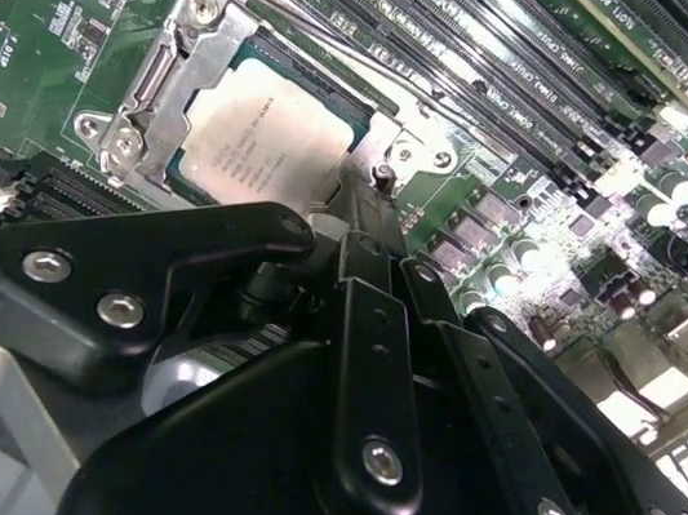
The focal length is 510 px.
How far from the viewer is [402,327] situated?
9.4 cm

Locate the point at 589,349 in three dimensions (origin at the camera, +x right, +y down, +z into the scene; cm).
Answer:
(9.2, 3.4, 19.4)

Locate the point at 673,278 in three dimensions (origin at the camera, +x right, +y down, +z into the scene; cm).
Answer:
(11.8, 0.7, 18.5)

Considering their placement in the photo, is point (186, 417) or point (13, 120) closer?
point (186, 417)

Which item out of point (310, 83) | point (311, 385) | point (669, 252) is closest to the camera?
point (311, 385)

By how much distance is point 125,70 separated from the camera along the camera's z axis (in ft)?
0.482

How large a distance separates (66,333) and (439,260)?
12.9 centimetres

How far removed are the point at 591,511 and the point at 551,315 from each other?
0.115 m

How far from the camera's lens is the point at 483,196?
0.163 meters

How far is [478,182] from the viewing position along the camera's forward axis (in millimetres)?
167

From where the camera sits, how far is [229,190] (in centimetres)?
15.8

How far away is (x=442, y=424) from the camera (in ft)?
0.279

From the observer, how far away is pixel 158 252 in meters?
0.084

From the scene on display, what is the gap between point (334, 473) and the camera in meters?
0.061

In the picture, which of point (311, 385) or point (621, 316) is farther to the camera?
point (621, 316)

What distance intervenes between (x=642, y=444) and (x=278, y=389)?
16.6 centimetres

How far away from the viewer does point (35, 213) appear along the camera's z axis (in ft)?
0.541

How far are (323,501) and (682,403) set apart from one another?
167mm

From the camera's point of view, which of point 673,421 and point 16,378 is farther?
point 673,421

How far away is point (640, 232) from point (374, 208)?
97 mm

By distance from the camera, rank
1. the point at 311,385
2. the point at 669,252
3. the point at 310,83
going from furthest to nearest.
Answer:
1. the point at 669,252
2. the point at 310,83
3. the point at 311,385

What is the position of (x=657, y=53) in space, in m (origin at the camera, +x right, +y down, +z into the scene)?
(0.090, -0.059, 0.146)

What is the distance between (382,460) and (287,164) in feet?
0.350
